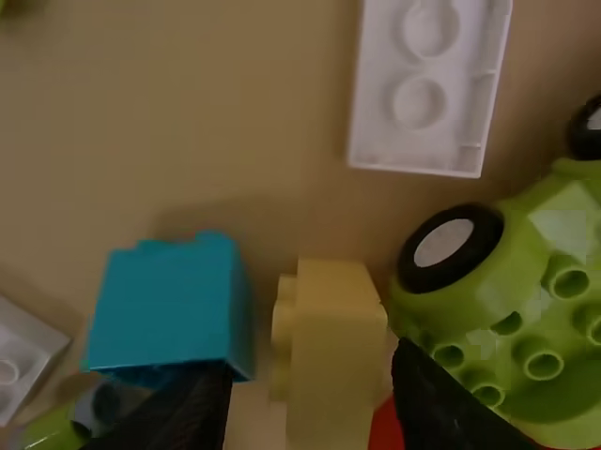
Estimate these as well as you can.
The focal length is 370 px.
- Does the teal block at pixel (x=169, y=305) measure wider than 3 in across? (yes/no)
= no
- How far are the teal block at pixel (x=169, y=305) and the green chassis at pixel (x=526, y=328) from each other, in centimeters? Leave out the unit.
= 8.2
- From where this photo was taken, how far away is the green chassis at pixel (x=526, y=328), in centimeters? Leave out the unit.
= 8.4
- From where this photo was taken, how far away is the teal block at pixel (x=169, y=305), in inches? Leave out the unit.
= 3.2
